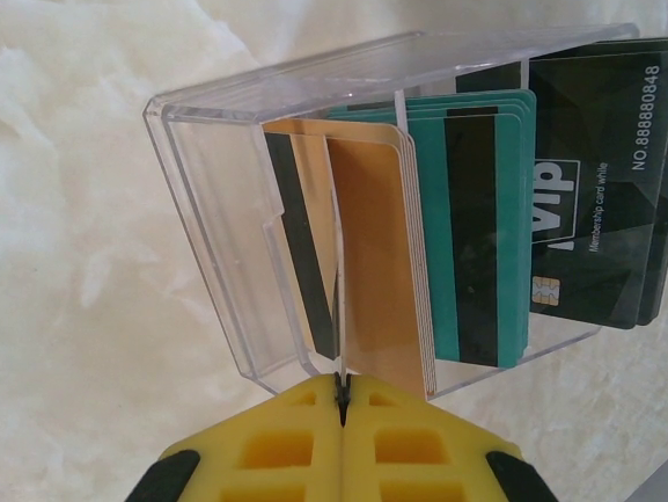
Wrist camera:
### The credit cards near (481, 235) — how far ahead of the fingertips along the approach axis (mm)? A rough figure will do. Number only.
43

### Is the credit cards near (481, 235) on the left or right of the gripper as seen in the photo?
right

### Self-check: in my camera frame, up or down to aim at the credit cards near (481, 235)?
up

